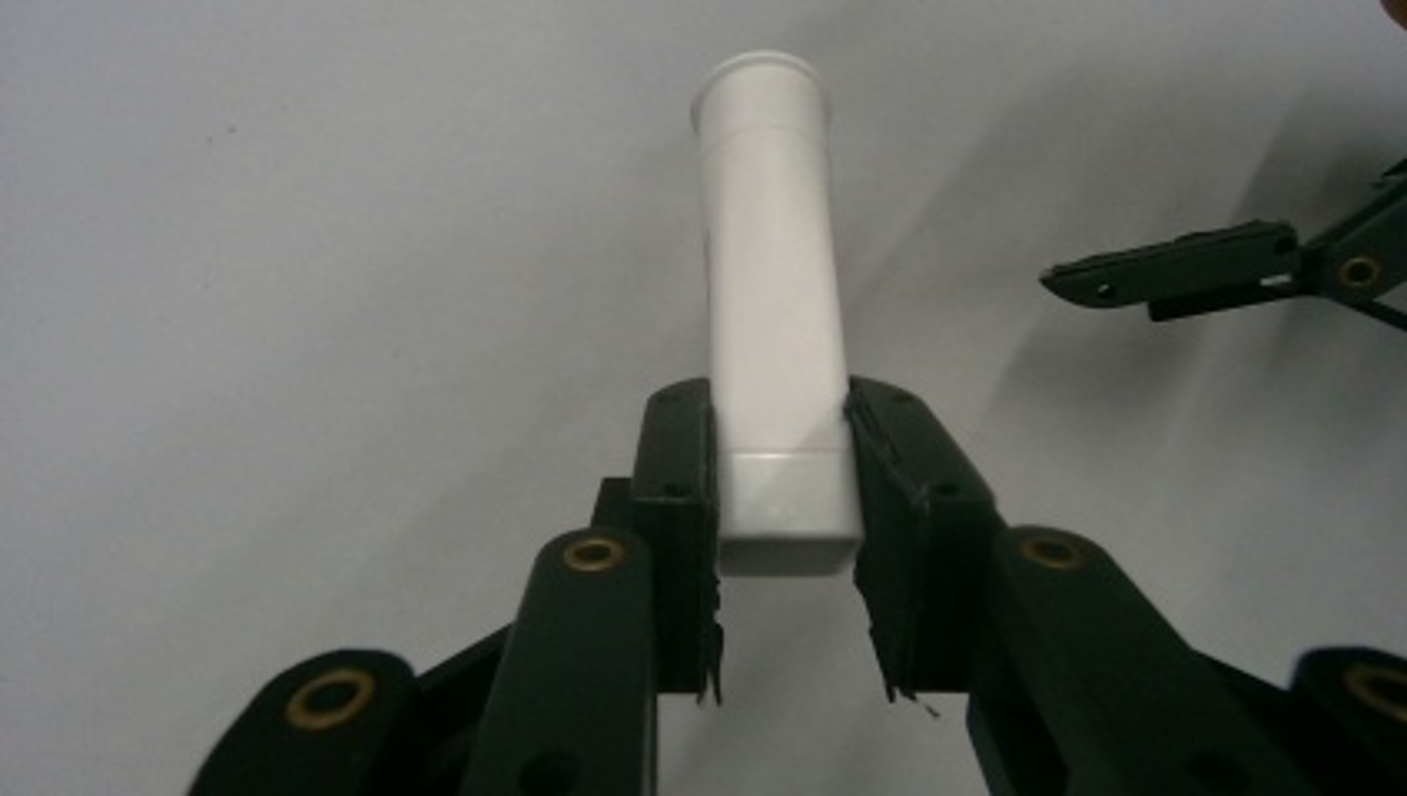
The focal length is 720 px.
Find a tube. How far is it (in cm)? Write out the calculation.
Position in the image: (764, 250)
Endpoints: (712, 316), (838, 309)
Apparent size = √((838 − 712)² + (316 − 309)²) = 126 px
Physical size ≈ 1.6 cm
Depth = focal length × physical size / apparent size = 720 × 1.6 / 126 = 9.1 cm
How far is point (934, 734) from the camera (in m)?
0.13
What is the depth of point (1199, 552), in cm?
15.1
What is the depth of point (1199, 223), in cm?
19.2
